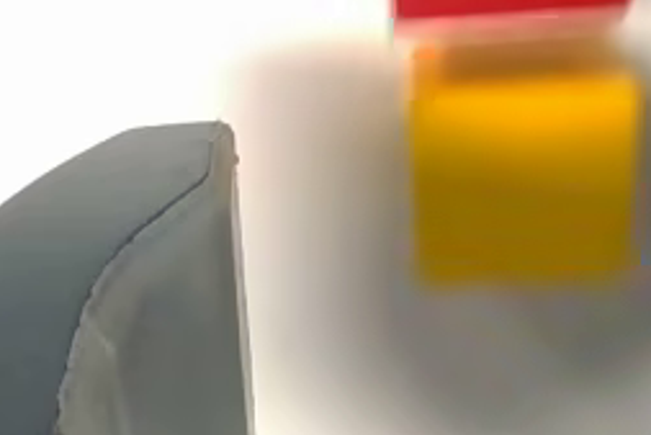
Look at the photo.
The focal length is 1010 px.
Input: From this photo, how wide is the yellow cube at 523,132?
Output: 4.1 cm
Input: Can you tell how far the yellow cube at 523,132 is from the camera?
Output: 18.5 cm
